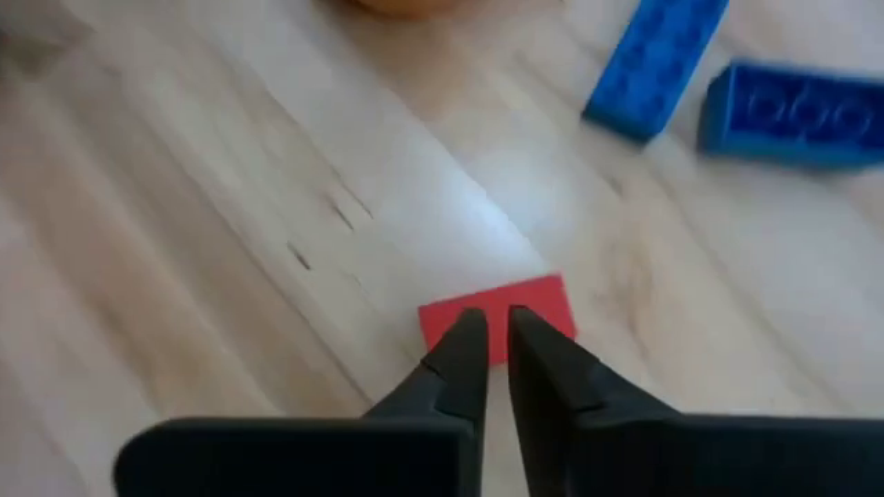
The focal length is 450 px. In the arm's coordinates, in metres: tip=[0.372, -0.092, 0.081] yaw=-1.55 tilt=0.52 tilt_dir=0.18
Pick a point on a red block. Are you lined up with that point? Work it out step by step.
Red block: at (539, 294)
Where the gripper would land: (489, 323)
Gap right in the image ≈ 0.020 m
Gap up in the image ≈ 0.012 m
Image right, in the arm's axes = (cos(yaw), sin(yaw)) = (cos(-1.55), sin(-1.55)) = (0.021, -1.000)
Image up, in the arm's axes = (-sin(yaw), cos(yaw)) = (1.000, 0.021)
Move = gap right × image right + gap up × image up = 0.020 × (0.021, -1.000) + 0.012 × (1.000, 0.021) = (0.012, -0.020) m
Target = tip + move = (0.372, -0.092) + (0.012, -0.020) = (0.384, -0.112) m
Length of the move = √(0.012² + (-0.020)²) = 0.023 m
Lined up (within 0.02 m)? 0.023 ≥ 0.02, so no
